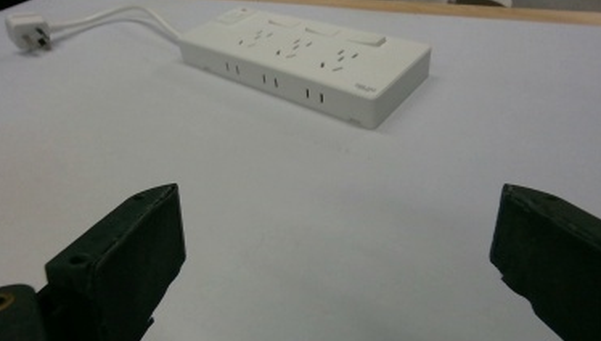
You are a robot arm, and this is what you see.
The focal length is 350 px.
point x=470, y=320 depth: 13.7 centimeters
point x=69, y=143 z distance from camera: 26.1 centimeters
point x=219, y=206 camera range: 19.8 centimeters
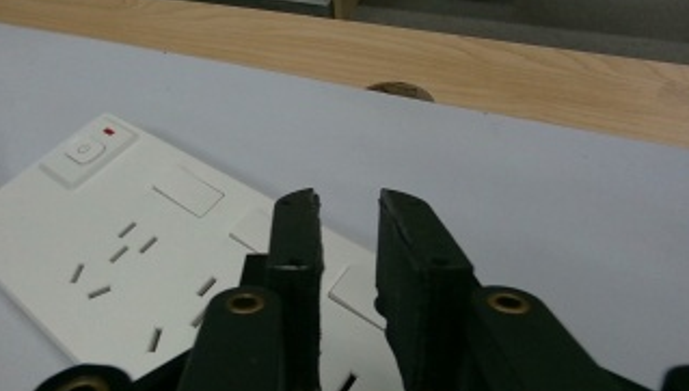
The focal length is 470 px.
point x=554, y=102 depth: 27.3 centimeters
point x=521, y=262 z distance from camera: 18.3 centimeters
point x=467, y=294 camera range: 7.6 centimeters
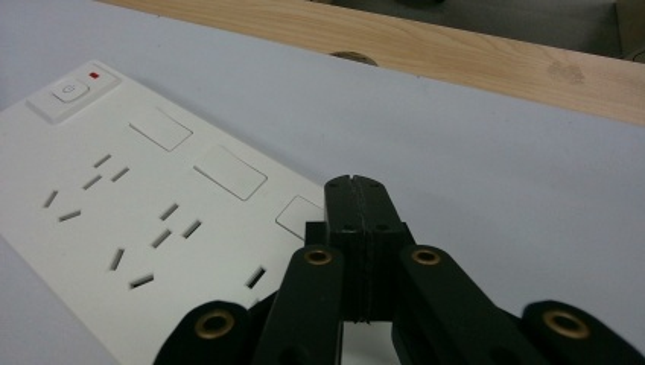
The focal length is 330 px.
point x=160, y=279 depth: 10.9 centimeters
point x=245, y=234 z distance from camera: 11.7 centimeters
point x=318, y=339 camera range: 5.0 centimeters
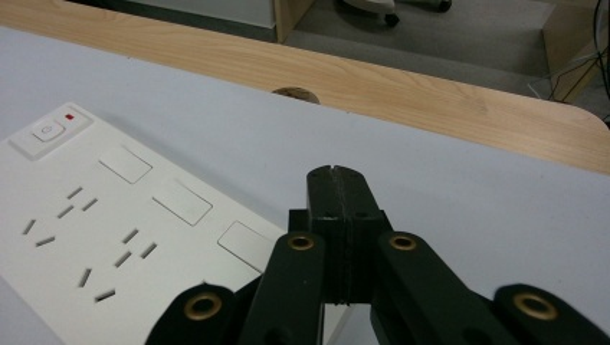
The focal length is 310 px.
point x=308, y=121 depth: 22.5 centimeters
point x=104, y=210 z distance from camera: 15.1 centimeters
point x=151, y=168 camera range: 16.6 centimeters
